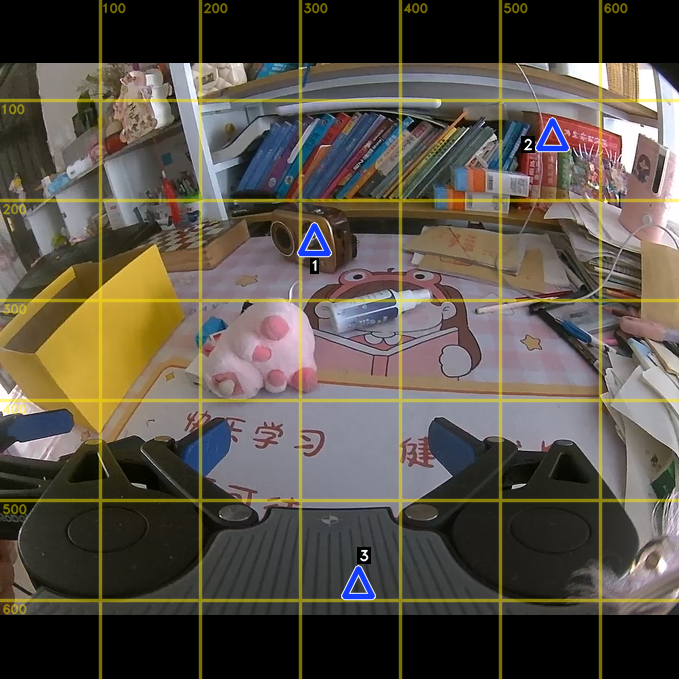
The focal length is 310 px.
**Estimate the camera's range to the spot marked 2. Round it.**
I'd say 39 cm.

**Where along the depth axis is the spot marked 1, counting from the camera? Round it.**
The camera is 42 cm from the spot marked 1.

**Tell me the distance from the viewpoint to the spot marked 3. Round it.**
Around 4 cm.

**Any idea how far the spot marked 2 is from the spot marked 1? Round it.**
I get 52 cm.

